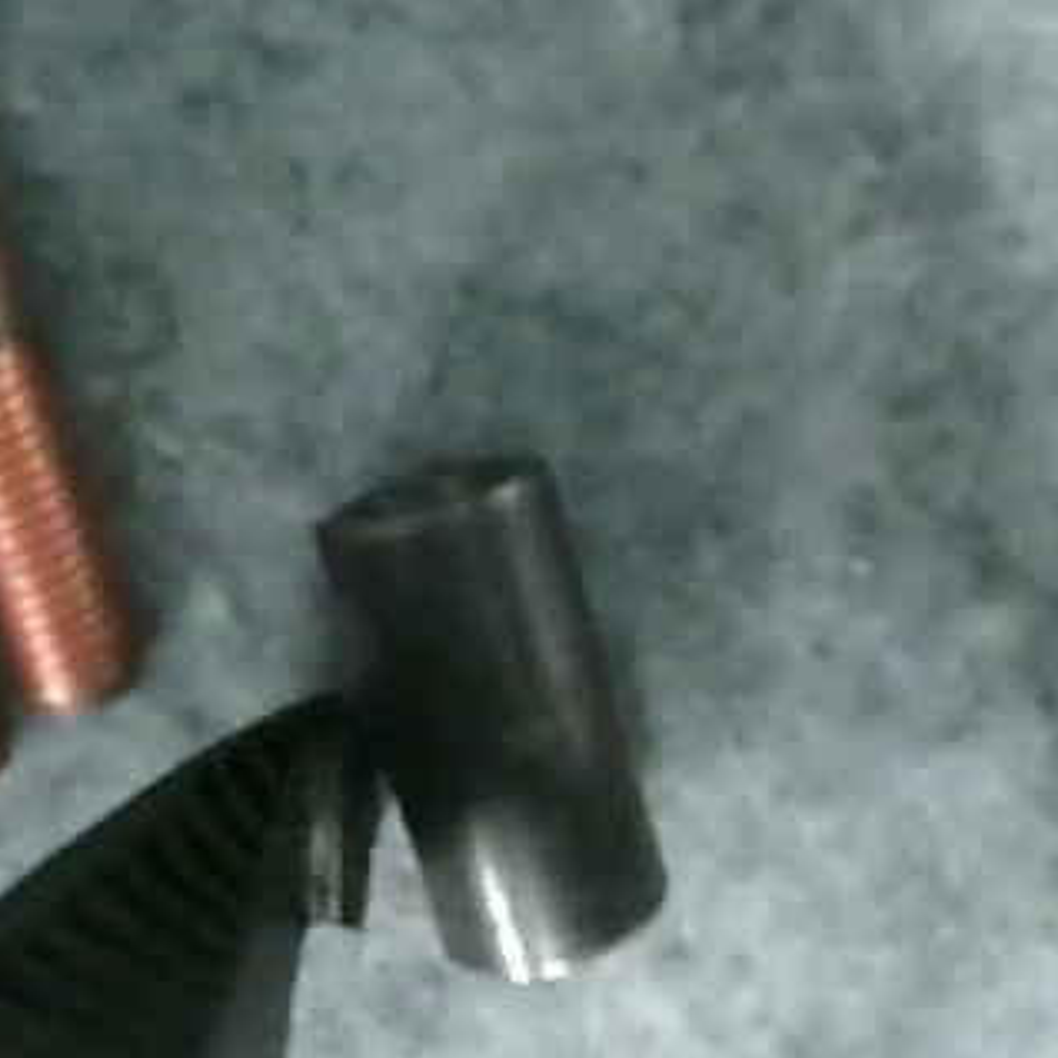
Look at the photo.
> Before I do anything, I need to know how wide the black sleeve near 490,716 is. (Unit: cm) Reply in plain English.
The width across the black sleeve near 490,716 works out to 1.9 cm.
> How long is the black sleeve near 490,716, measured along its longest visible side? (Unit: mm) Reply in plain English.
At its longest, the black sleeve near 490,716 measures roughly 38 mm.
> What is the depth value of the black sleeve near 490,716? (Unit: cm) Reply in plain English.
Measured from the camera, the black sleeve near 490,716 is 10.8 cm away.
